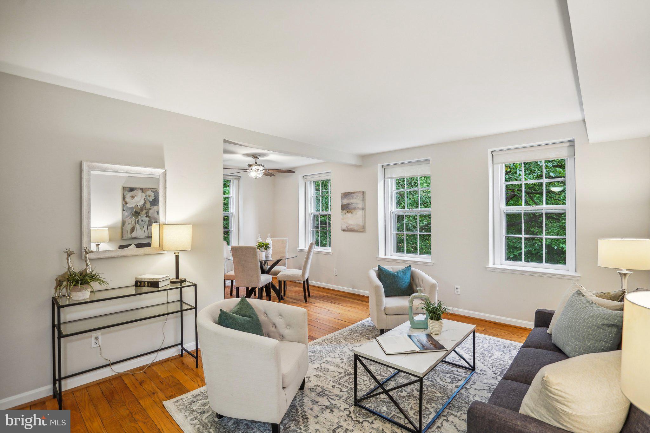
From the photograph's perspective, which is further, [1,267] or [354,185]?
[354,185]

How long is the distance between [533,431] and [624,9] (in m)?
1.76

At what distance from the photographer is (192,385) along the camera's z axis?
102 inches

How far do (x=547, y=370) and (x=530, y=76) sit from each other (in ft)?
6.86

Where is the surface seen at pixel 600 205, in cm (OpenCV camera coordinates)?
(298, -12, 345)

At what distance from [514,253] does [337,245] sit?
2.94m

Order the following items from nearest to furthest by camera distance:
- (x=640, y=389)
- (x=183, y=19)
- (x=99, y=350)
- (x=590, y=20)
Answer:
(x=640, y=389), (x=590, y=20), (x=183, y=19), (x=99, y=350)

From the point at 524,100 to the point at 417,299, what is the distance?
87.7 inches

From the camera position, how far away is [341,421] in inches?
83.2

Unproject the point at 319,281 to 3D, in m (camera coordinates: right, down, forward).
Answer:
(-0.12, 1.29, 6.37)

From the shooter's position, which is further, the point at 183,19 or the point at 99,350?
the point at 99,350

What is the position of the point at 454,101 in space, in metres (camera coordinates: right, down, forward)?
(1.17, -1.04, 2.90)

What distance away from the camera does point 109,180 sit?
2742 mm

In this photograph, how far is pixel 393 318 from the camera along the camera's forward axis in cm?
350

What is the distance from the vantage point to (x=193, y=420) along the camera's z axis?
2.13 metres

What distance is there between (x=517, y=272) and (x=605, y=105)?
2185mm

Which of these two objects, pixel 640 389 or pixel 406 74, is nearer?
pixel 640 389

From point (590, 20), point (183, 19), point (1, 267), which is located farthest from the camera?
point (1, 267)

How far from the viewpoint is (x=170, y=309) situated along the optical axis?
291 centimetres

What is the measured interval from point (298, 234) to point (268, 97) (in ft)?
13.8

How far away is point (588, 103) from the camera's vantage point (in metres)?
2.41

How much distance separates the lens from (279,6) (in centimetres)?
158

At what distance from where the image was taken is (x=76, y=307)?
259cm
